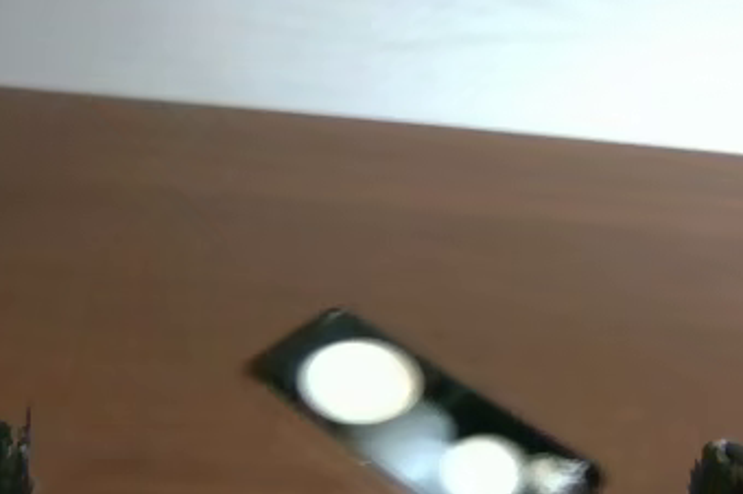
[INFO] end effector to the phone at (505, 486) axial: 16 centimeters
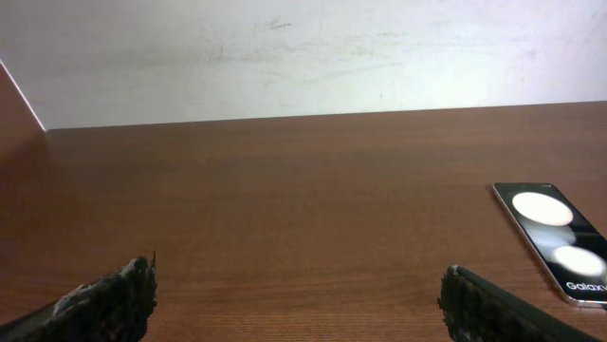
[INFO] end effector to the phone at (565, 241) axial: 18 centimeters
